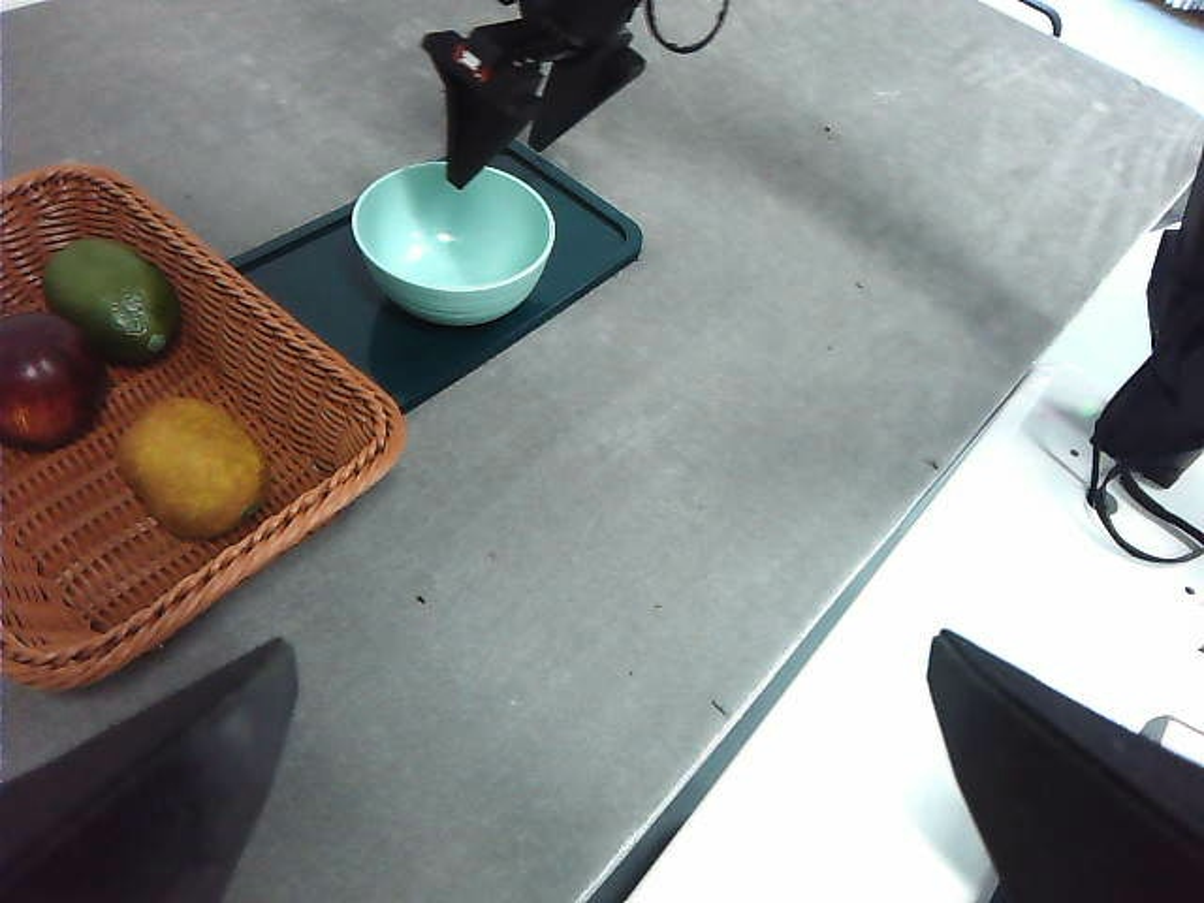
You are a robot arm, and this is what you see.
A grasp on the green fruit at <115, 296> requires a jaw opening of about 5 cm.
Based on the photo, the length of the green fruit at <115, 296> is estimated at 8 cm.
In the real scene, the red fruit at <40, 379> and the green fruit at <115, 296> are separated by 6 cm, point to point.
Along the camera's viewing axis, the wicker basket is 45 cm out.
